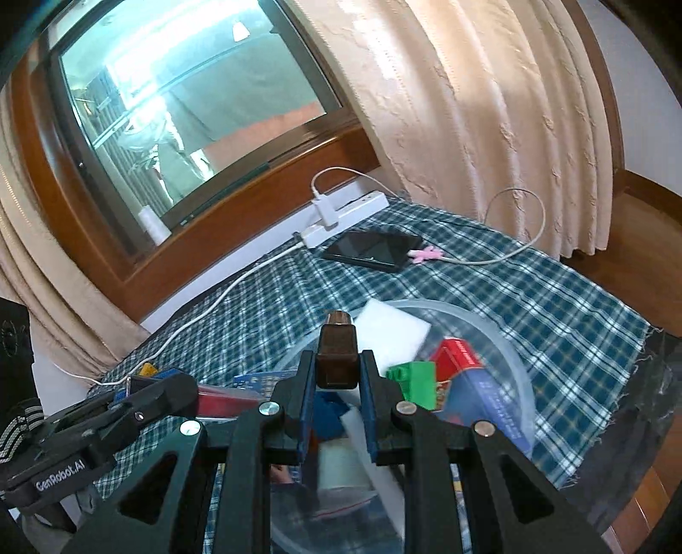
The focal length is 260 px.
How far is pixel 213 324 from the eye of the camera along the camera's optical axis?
458 millimetres

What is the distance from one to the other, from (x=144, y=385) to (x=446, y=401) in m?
0.184

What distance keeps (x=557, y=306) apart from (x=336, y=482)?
22.9 centimetres

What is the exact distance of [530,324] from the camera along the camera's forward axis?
18.0 centimetres

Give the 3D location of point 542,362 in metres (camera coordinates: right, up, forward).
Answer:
(0.160, -0.054, 0.151)

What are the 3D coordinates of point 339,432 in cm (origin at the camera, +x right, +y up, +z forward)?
(0.2, -9.2, 15.5)

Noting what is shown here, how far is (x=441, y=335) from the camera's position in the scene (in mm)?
203

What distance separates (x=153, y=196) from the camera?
1.341m

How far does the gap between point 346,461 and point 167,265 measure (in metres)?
0.608

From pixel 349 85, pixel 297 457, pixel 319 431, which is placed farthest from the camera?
pixel 349 85

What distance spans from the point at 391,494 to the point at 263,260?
53.0 cm

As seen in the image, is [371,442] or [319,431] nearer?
[371,442]

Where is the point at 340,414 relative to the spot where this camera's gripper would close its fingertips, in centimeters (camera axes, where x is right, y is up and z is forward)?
(0.2, -4.4, 3.1)

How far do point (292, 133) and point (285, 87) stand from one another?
43.49 inches

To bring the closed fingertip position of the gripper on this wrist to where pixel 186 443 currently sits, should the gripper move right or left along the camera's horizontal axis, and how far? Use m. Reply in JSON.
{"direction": "left", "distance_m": 0.044}

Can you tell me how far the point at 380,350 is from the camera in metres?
0.195

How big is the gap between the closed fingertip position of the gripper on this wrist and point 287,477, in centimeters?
8.7

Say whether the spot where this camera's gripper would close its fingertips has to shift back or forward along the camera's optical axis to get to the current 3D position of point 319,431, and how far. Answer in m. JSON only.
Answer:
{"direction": "forward", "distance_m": 0.031}

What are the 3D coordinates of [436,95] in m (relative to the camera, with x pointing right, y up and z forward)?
(0.205, 0.400, 0.395)

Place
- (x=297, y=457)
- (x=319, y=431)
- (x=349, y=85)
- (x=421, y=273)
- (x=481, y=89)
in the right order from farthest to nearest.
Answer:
(x=481, y=89)
(x=349, y=85)
(x=421, y=273)
(x=319, y=431)
(x=297, y=457)

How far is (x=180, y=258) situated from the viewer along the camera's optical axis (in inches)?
21.74

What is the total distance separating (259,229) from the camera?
0.579 metres

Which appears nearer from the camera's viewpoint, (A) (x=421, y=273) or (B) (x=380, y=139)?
(A) (x=421, y=273)

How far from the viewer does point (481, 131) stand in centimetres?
46.6

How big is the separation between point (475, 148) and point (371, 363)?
58.7 centimetres

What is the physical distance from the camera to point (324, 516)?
5.17 inches

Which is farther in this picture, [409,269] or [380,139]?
[380,139]
